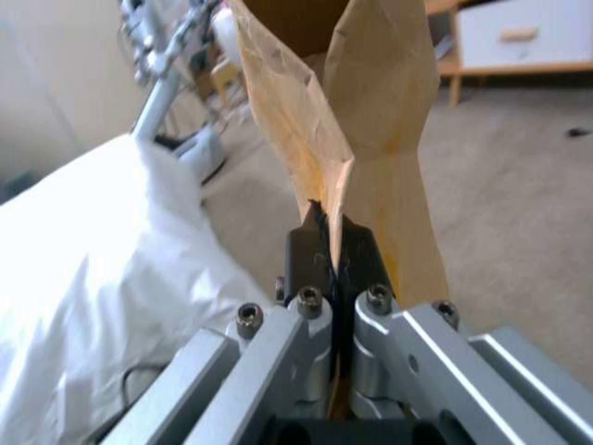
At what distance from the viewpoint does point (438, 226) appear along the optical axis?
0.971 metres

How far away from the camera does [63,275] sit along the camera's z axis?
1.315 ft

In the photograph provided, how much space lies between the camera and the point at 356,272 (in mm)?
105

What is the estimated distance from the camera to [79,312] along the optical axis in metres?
0.402

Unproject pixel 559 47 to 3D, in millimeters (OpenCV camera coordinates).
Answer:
(870, -427, 1007)

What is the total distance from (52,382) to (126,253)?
0.154m

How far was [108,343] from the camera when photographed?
1.378 ft

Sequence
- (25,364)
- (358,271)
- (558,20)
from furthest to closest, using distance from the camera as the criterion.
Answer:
(558,20)
(25,364)
(358,271)

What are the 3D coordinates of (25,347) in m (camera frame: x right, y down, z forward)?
(-0.352, 0.125, 0.382)

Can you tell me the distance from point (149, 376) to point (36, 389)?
0.134 m

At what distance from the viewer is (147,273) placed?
43.9 cm

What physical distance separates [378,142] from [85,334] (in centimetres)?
43.8

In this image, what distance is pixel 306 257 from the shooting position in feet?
0.367

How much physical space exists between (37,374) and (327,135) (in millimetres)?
480

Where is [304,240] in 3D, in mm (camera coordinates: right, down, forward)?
(2, 6, 119)

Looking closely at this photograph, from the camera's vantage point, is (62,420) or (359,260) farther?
(62,420)

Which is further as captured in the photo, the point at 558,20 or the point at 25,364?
the point at 558,20

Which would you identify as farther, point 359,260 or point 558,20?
point 558,20

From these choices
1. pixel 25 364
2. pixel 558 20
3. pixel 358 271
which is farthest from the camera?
pixel 558 20

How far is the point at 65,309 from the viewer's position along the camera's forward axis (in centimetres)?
39.7

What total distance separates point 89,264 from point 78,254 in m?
0.020

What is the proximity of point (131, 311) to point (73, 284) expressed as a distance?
7.7cm

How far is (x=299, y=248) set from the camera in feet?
0.378
